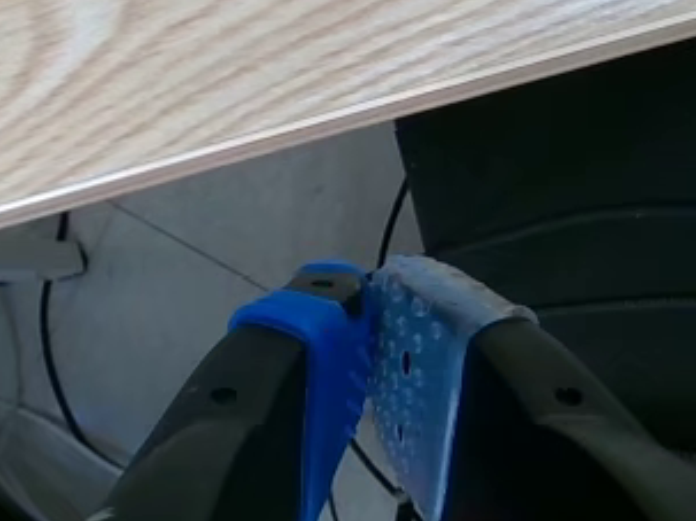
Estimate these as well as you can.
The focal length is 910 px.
Between the surface at (311, 60) and the surface at (667, 290), the more distant from the lens is the surface at (667, 290).
The z-distance from the camera to the surface at (320, 70) is 152mm.
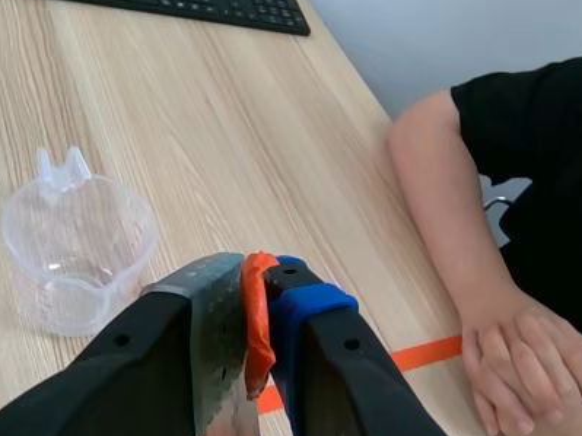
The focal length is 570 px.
Between the surface at (463, 139) and the surface at (83, 426), the more distant from the lens is the surface at (463, 139).
The z-distance from the camera to the surface at (156, 193) is 530mm.
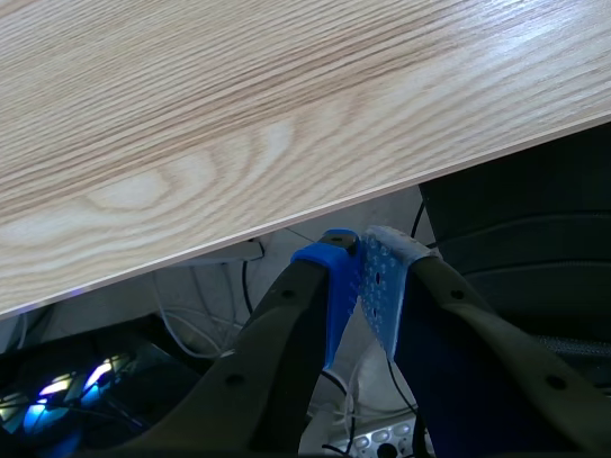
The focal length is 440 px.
Between the surface at (467, 180) and the surface at (442, 113), the more distant from the lens is the surface at (467, 180).
The z-distance from the camera to the surface at (587, 141) is 339mm.
